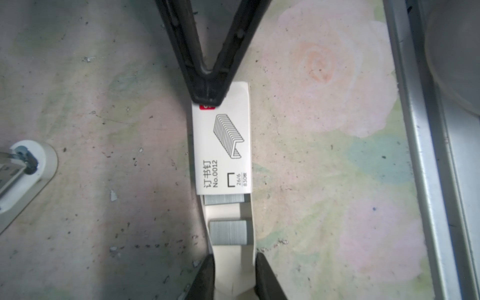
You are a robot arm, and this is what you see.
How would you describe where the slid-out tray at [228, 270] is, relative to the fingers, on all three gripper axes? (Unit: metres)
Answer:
left by 0.002 m, down by 0.003 m, back by 0.003 m
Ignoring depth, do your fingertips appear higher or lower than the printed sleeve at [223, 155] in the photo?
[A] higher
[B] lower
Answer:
B
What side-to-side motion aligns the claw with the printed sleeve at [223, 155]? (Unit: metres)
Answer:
left by 0.005 m
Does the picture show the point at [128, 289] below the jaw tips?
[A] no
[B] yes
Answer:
B
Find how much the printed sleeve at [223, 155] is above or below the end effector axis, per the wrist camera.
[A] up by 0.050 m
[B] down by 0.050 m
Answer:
A
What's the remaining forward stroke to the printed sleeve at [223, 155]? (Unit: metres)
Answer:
0.020 m
